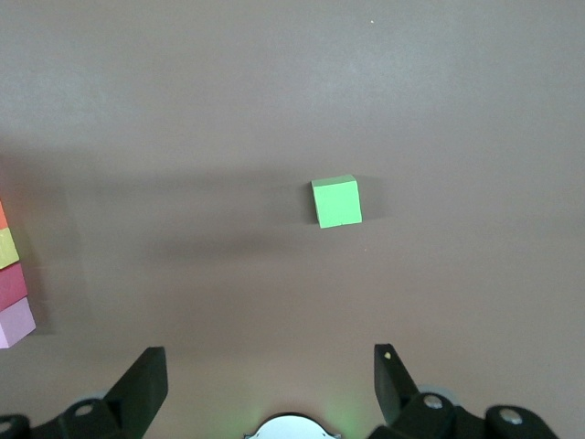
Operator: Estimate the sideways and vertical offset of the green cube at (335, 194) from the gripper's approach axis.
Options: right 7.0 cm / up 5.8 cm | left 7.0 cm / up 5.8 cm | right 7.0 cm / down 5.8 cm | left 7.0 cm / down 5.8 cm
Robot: right 7.0 cm / up 5.8 cm
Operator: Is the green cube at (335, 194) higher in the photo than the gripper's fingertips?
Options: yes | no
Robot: yes
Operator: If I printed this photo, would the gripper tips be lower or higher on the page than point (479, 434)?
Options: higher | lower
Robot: higher
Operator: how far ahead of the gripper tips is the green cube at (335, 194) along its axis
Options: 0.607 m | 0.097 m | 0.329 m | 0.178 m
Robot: 0.329 m
